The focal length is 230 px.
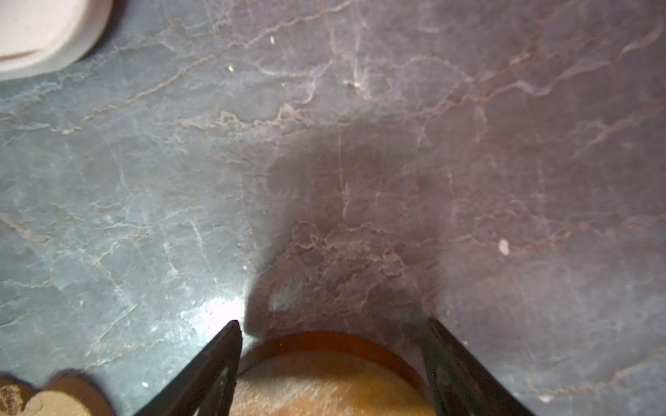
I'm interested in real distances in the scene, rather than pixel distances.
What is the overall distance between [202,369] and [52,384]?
0.334ft

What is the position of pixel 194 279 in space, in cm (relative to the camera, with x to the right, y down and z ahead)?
(-5.7, 3.1, 9.9)

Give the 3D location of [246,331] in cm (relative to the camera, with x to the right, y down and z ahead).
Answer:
(-3.6, 5.2, 10.1)

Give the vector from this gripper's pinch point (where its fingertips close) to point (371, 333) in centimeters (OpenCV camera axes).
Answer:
(1.9, 0.1, 0.4)

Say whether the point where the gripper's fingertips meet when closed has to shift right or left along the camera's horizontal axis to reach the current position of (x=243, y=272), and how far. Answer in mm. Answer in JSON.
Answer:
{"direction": "left", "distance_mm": 34}

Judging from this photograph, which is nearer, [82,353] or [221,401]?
[221,401]

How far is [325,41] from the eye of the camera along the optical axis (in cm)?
8.4

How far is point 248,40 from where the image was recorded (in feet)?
0.281

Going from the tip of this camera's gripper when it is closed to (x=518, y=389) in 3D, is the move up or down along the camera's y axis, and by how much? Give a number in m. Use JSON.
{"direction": "down", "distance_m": 0.023}

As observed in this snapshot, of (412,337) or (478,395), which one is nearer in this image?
(478,395)

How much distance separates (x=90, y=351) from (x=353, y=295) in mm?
123

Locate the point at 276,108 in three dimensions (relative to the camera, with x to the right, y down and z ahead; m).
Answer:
(-0.020, -0.033, 0.088)

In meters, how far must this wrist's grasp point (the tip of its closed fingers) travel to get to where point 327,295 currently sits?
0.014

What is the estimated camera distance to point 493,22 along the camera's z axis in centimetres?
8.0

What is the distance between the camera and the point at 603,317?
0.091 m

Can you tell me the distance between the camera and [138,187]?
96mm

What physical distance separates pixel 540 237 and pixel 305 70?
106 millimetres

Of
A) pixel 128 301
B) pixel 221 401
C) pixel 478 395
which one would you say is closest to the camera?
pixel 478 395

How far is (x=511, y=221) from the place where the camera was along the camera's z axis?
0.291 ft

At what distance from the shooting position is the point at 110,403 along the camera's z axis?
0.110 m

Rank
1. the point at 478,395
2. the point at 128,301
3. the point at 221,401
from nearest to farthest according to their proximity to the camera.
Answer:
the point at 478,395
the point at 221,401
the point at 128,301

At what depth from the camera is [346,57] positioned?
0.278ft

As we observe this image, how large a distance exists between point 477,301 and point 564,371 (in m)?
0.046

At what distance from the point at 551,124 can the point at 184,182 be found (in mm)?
140

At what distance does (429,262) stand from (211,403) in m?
0.090

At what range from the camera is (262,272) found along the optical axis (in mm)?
97

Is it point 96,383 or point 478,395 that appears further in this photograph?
point 96,383
